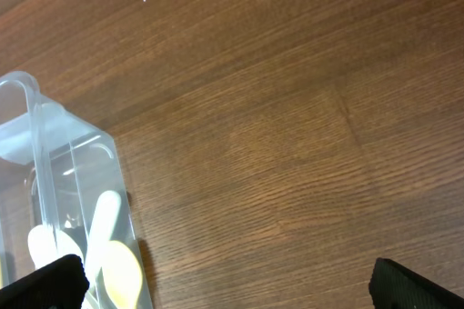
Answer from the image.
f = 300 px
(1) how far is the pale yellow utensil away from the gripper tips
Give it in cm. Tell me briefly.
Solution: About 17 centimeters straight-line.
